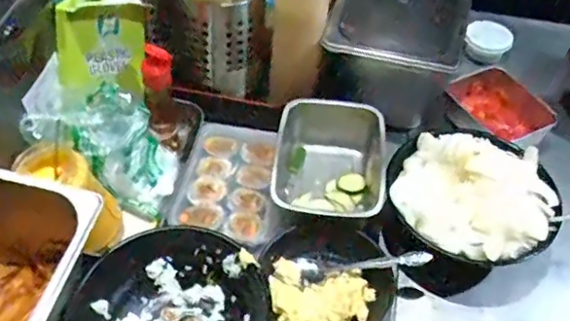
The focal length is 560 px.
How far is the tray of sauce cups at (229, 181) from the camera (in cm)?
71.8
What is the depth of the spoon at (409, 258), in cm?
61.2
